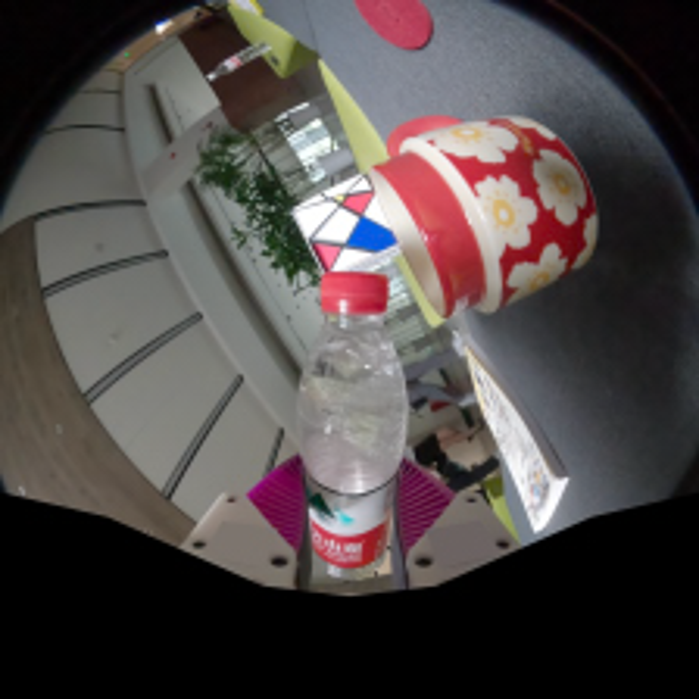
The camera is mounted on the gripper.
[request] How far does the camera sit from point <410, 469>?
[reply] 13 cm.
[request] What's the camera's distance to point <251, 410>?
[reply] 398 cm.
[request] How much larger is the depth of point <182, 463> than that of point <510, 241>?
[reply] 221 cm.
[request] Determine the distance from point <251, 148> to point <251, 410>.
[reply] 396 cm.
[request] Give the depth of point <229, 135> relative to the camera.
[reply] 257 cm.
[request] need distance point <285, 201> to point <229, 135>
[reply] 141 cm.
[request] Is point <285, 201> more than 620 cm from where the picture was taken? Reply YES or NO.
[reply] NO.
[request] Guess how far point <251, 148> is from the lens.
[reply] 289 cm.
